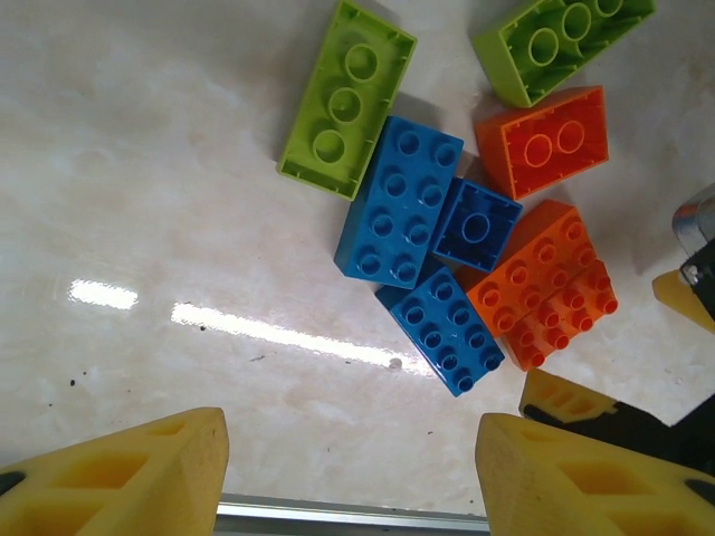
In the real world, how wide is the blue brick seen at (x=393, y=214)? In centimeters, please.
3.3
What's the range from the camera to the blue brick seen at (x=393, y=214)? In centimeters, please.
17.2
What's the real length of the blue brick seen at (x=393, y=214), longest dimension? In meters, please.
0.062
